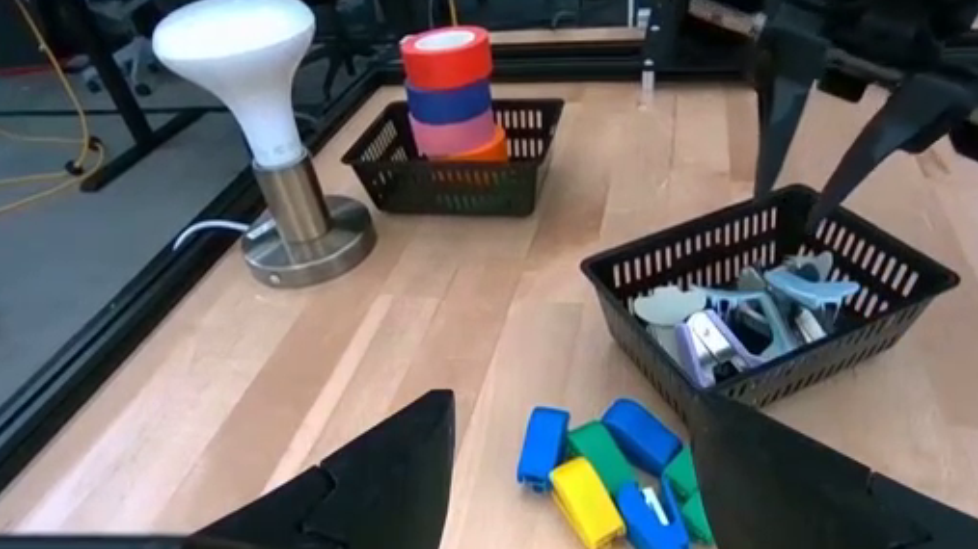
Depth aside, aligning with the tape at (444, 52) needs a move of 5.7 cm left and 7.5 cm up.
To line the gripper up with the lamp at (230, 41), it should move 17.2 cm left and 7.8 cm up.
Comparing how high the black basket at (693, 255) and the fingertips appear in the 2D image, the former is higher.
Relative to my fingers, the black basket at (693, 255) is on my right.
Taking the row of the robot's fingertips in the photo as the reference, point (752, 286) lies above it.
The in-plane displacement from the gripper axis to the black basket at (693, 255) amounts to 9.5 cm right and 4.0 cm down.
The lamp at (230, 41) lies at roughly 35.4 cm from the camera.
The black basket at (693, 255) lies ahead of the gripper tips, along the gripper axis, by 26.0 cm.
